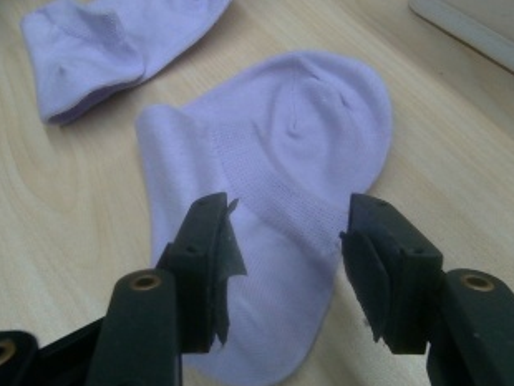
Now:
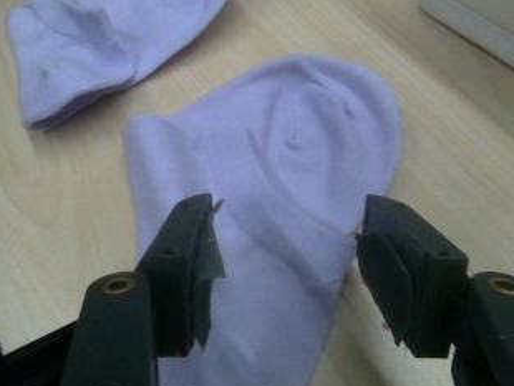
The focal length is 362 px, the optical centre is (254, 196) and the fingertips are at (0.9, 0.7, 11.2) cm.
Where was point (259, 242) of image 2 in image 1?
[265, 220]
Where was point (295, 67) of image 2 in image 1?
[295, 62]
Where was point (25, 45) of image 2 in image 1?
[41, 47]
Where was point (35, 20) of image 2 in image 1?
[50, 24]
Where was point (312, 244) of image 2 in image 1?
[313, 220]
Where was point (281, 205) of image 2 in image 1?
[284, 185]
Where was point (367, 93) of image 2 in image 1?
[361, 85]
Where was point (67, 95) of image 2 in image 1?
[83, 90]
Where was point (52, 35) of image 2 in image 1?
[66, 37]
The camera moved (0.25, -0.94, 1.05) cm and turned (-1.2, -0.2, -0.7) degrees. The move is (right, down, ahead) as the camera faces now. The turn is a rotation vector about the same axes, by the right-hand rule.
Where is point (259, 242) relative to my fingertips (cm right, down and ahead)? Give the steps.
Same point in image 1: (265, 220)
Lens distortion: small
Without the rotation = (265, 220) rotated by (1.2, 0.2, 0.7) degrees = (266, 213)
Disparity in y = 213 − 242 = -29 px
Pixels from centre = 213 − 196 = 17 px
Depth = (focal length × move down − pixels from centre × move ahead) ÷ disparity = (362 × (-0.94) − 17 × 1.05) ÷ (-29) = (-340.28 − 17.85) ÷ (-29) = -358.13 ÷ (-29) = 12.3 cm
Right of the camera = (x − centre x) × depth ÷ focal length = (259 − 254) × 12.3 ÷ 362 = 0.2 cm
Down from the camera = (y − centre y) × depth ÷ focal length = (242 − 196) × 12.3 ÷ 362 = 1.6 cm
From the fingertips = (right, down, depth) − fingertips = (0.2, 1.6, 12.3) − (0.9, 0.7, 11.2) = (-0.7, 0.9, 1.1) cm
Is that point where the fingertips would close? maybe
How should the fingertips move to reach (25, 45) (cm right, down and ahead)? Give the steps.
Same point in image 1: (41, 47)
Lens distortion: small
Without the rotation = (41, 47) rotated by (1.2, 0.2, 0.7) degrees = (43, 36)
Disparity in x = 43 − 25 = 18 px
Pixels from centre = 43 − 254 = -211 px
Depth = (focal length × move right − pixels from centre × move ahead) ÷ disparity = (362 × 0.25 − (-211) × 1.05) ÷ 18 = (90.5 − (-221.55)) ÷ 18 = 312.05 ÷ 18 = 17.3 cm
Right of the camera ≈ -11.1 cm
Down from the camera ≈ -7.3 cm
From the fingertips = (right, down, depth) − fingertips = (-11.1, -7.3, 17.3) − (0.9, 0.7, 11.2) = (-12.0, -8.0, 6.1) cm
Is that point where the fingertips would close? no
